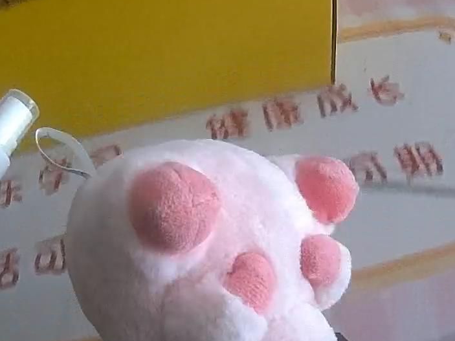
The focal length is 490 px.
> Let's figure out how wide the pink plush paw at column 174, row 204 is. Answer in millimeters.
18 millimetres
